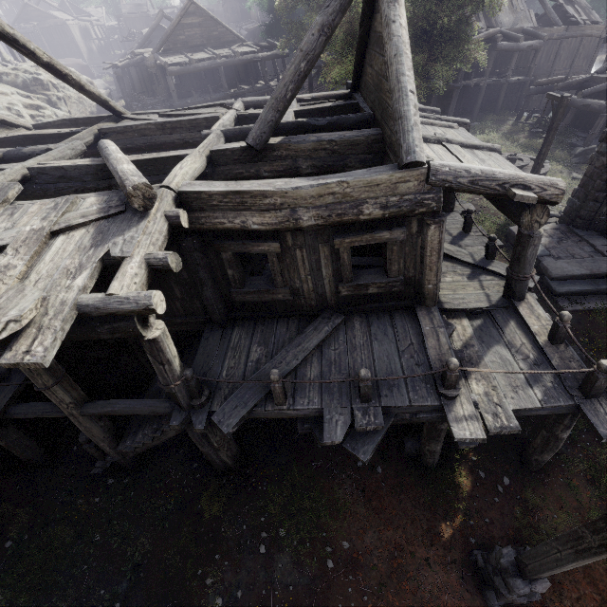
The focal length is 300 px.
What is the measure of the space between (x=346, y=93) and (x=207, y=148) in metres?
6.98

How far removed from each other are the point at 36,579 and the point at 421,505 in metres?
8.07

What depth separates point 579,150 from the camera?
19.0 meters

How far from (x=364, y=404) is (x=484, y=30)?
33.1m

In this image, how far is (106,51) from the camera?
6331 centimetres

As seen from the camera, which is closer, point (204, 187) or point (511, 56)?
point (204, 187)

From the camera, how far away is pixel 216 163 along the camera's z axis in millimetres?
7457

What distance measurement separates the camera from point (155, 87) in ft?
93.5

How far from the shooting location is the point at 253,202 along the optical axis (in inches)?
215

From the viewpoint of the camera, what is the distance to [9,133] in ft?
36.9

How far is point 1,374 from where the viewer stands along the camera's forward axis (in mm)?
6652

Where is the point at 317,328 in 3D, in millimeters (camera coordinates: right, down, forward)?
(301, 550, 6637)

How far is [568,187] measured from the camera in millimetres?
16781

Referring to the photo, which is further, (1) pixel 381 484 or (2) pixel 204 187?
(1) pixel 381 484

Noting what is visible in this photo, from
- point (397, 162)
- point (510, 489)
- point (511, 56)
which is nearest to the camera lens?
point (397, 162)

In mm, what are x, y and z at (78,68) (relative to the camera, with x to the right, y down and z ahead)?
(-32819, -34200, 44219)

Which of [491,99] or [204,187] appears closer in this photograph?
[204,187]

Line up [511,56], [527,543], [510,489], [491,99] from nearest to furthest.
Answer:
[527,543]
[510,489]
[511,56]
[491,99]

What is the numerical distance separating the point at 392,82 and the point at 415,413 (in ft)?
19.4

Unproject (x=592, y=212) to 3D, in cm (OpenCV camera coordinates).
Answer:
(1137, -356, 1195)

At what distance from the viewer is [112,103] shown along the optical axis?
11.2 m

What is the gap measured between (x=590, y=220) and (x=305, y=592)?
15.8 m

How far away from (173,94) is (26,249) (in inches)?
1073
